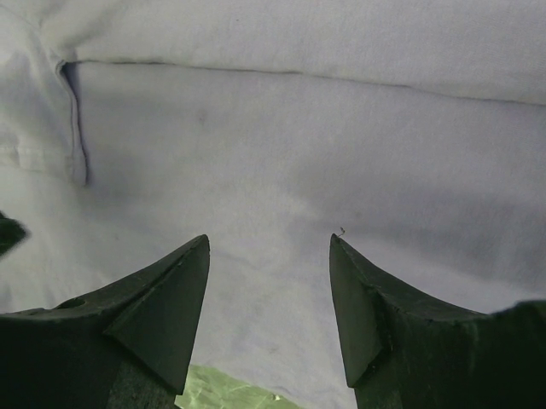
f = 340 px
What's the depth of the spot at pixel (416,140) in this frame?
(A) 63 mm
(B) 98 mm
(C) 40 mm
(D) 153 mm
D

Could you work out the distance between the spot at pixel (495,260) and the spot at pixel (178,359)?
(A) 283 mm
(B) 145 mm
B

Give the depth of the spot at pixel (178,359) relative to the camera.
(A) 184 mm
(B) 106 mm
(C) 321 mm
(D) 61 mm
B

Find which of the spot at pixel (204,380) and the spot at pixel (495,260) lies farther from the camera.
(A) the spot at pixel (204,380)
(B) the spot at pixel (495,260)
A

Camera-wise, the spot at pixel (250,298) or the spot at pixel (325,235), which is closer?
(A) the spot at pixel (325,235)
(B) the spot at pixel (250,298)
A

